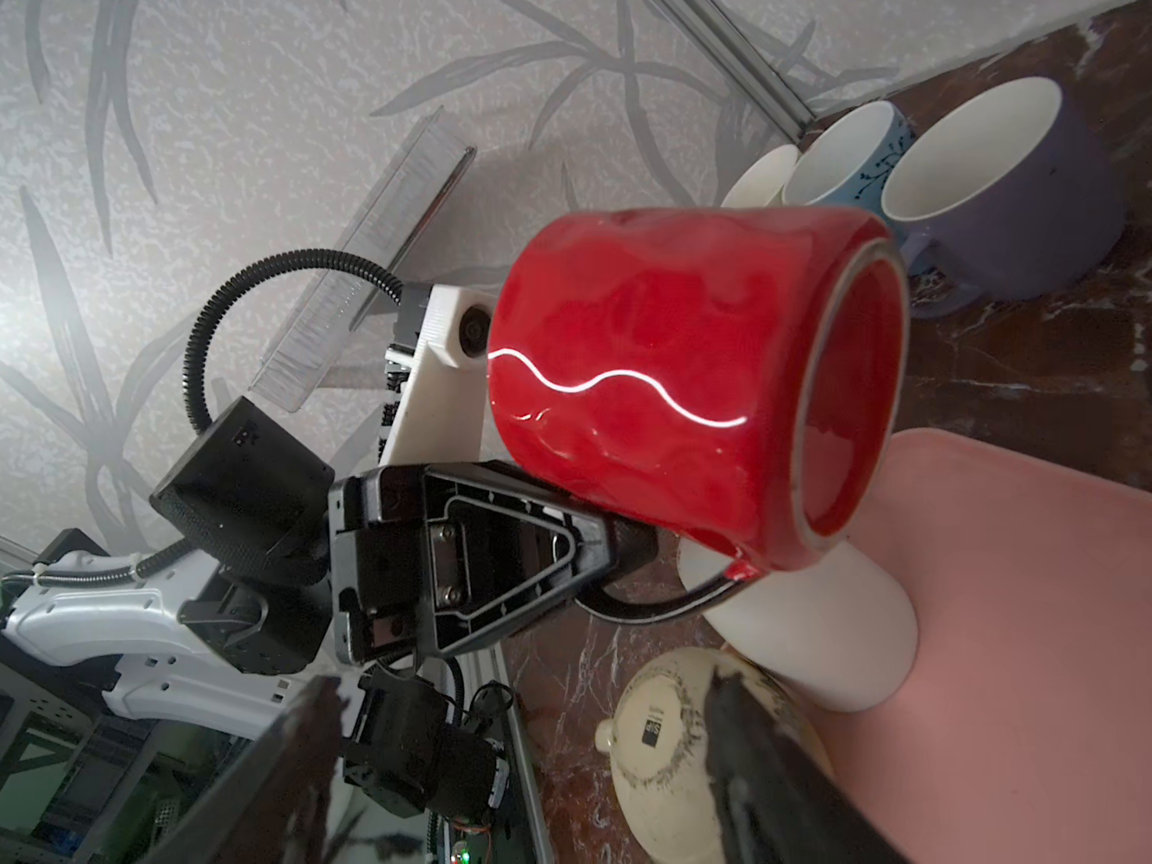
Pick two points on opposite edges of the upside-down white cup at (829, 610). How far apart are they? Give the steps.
Actual size ≈ 7.4 cm
Edges: (780, 677), (869, 558)
Size in pixels = √((869 − 780)² + (677 − 558)²) = 149 px
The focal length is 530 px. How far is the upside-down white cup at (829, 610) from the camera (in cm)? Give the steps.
Depth = focal length × actual size ÷ size in pixels = 530 × 7.4 ÷ 149 = 26.3 cm
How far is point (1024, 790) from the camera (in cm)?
21.1
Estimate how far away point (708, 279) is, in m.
0.115
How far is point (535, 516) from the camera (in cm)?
17.8
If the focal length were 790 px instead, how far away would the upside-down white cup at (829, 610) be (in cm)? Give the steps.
Depth = focal length × actual size ÷ size in pixels = 790 × 7.4 ÷ 149 = 39.2 cm
